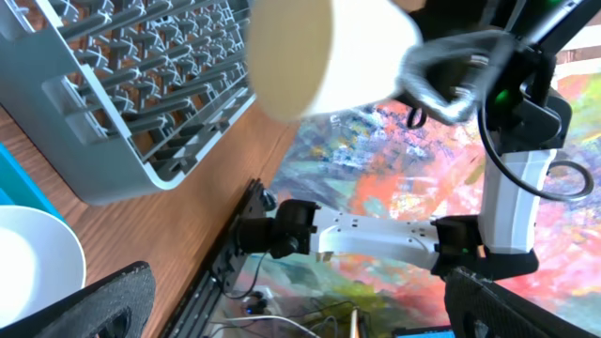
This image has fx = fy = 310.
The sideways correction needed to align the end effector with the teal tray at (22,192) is 10 inches to the left.
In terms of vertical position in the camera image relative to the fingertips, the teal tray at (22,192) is further up.
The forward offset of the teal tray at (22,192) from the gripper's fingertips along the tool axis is 6 inches.
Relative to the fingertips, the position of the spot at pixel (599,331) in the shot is lower.
